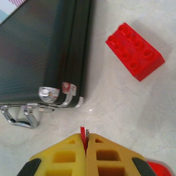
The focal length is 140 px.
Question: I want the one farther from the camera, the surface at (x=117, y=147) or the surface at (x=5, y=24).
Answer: the surface at (x=5, y=24)

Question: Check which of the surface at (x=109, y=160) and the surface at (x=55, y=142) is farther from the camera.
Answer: The surface at (x=55, y=142), by depth.

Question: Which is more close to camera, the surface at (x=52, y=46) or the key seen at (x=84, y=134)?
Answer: The key seen at (x=84, y=134) is closer.

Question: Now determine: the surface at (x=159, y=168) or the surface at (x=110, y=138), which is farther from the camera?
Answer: The surface at (x=110, y=138) is the more distant one.

